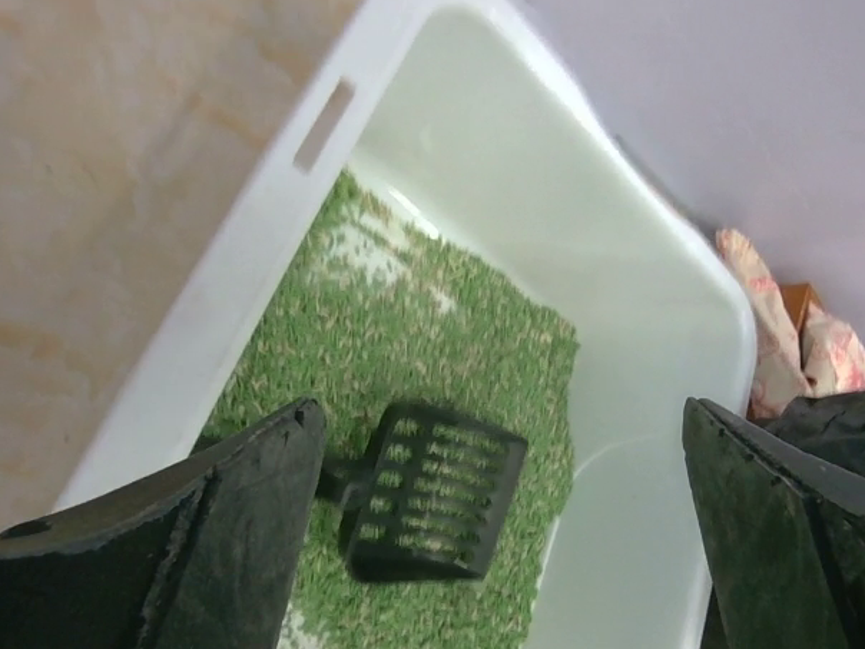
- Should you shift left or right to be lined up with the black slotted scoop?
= left
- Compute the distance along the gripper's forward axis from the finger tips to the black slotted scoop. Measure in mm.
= 75
